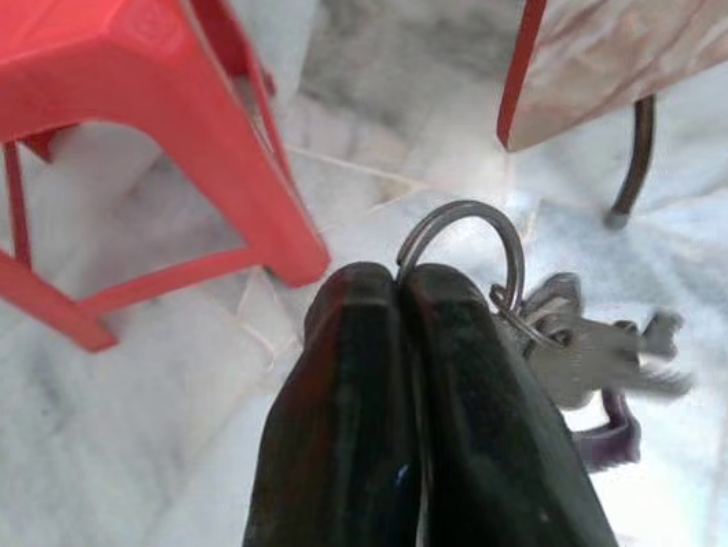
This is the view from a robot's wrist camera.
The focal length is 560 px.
**Question:** What depth would a depth sensor at the camera report for the point at (x=78, y=392)?
**Answer:** approx. 682mm

**Question:** What depth would a depth sensor at the camera report for the point at (x=197, y=113)?
**Answer:** approx. 374mm

**Question:** What depth would a depth sensor at the camera report for the point at (x=539, y=22)?
**Answer:** approx. 332mm

**Question:** What depth would a depth sensor at the camera report for the point at (x=632, y=83)?
**Answer:** approx. 460mm

**Question:** What depth would a depth sensor at the camera report for the point at (x=555, y=417)?
**Answer:** approx. 64mm

**Question:** What depth would a depth sensor at the camera report for the point at (x=524, y=105)?
**Answer:** approx. 413mm

